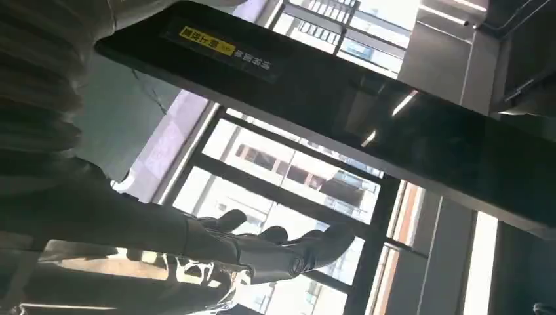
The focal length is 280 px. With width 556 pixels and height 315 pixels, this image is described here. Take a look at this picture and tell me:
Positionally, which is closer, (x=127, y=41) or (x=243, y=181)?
(x=127, y=41)

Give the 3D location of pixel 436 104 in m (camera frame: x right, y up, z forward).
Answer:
(0.243, 0.084, 0.433)

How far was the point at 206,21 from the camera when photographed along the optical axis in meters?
0.464

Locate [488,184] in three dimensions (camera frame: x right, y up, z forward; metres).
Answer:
(0.301, -0.036, 0.402)

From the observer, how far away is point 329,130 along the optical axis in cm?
41.9

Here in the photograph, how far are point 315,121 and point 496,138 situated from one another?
0.273 meters

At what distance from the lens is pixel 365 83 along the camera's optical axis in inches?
17.29

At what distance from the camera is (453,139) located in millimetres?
418

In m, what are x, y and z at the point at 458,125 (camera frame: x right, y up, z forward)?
(0.272, 0.051, 0.425)

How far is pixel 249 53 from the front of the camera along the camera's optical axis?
1.475 ft

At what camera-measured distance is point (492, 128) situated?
42.5 centimetres

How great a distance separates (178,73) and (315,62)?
0.697ft

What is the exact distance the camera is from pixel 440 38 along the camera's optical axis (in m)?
2.946

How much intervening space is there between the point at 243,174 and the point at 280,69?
8.174 feet

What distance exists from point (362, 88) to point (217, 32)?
25.0cm

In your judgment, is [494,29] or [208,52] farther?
[494,29]

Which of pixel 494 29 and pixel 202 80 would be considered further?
pixel 494 29

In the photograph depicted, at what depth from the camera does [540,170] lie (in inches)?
16.08

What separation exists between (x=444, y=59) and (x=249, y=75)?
309.7 centimetres

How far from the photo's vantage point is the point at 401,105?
431 millimetres

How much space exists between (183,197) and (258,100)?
2.673 m
